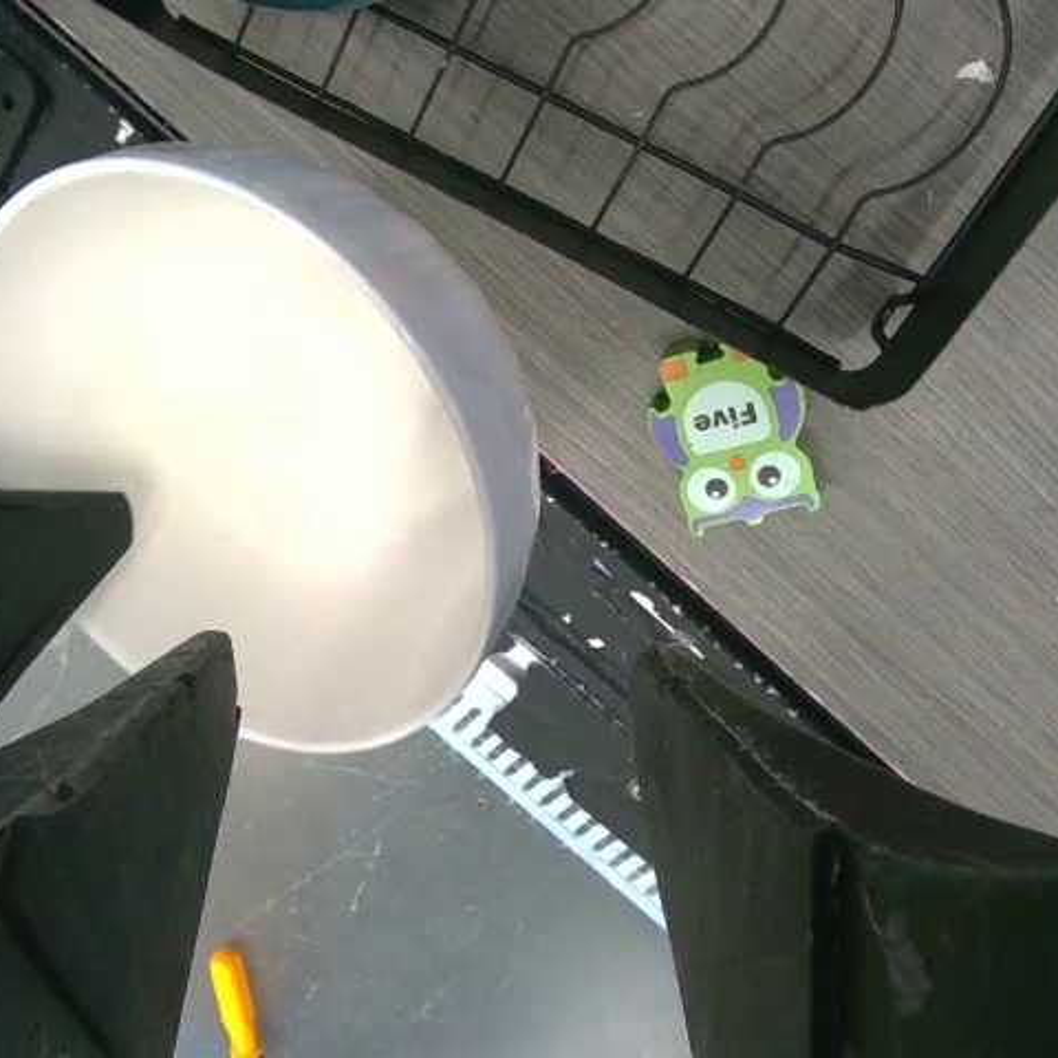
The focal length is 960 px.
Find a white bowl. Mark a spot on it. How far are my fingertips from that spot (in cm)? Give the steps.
Where the fingertips would meet: pixel (430, 657), depth ≈ 14.9 cm
White bowl: pixel (232, 463), depth ≈ 21.8 cm
Forward = object depth - fingertip depth = 21.8 - 14.9 = 6.9 cm
Right of the fingertips ≈ -4.7 cm
Down from the fingertips ≈ -3.6 cm
Straight-line distance = √(forward² + right² + down²) = √(6.9² + (-4.7)² + (-3.6)²) = 9.1 cm
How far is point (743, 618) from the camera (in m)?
0.39
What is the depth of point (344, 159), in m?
0.36
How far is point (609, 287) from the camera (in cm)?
35.3
